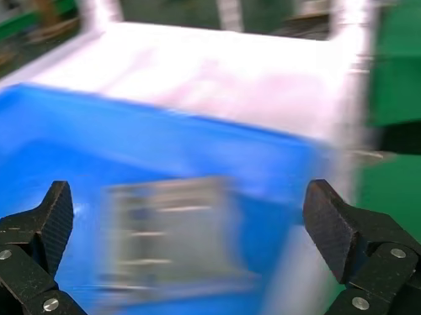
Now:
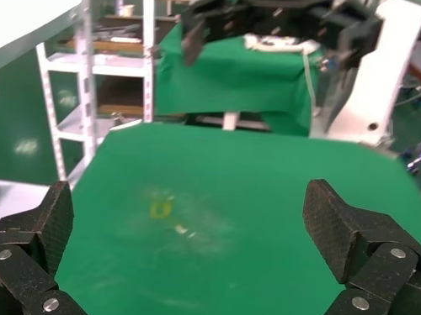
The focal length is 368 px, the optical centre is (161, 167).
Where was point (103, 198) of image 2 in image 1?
hidden
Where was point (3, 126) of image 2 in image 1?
hidden
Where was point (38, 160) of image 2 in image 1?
hidden
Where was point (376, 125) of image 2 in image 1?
out of view
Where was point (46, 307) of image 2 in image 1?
on the gripper
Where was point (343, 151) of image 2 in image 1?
out of view
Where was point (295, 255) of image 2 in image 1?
out of view
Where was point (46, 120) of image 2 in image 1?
hidden
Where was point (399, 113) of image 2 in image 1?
out of view
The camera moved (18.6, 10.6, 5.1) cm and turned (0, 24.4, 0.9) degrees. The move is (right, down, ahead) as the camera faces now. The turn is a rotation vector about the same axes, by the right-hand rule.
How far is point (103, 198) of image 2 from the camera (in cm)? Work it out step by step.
Same point in image 1: hidden, so can't triangulate
Depth ≈ 61.6 cm
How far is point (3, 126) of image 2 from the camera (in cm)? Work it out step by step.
Same point in image 1: hidden, so can't triangulate
Depth ≈ 252.6 cm
